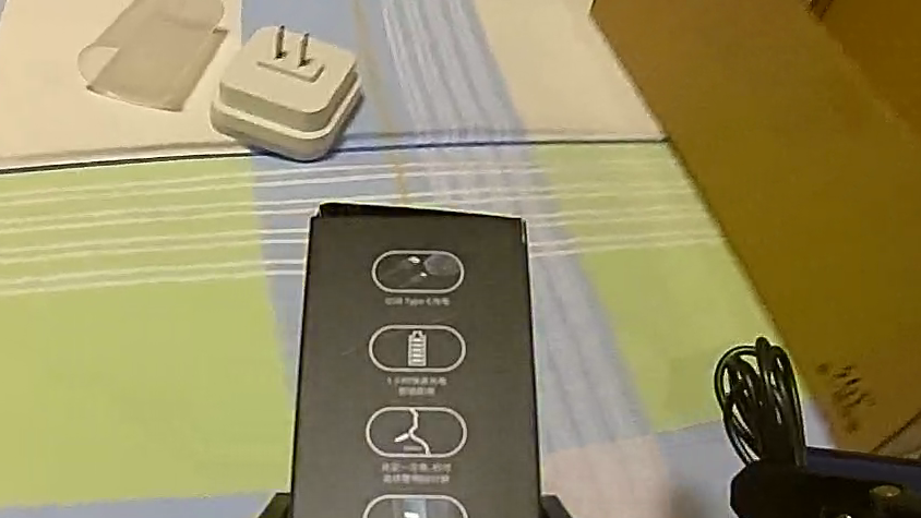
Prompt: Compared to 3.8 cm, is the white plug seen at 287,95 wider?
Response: yep

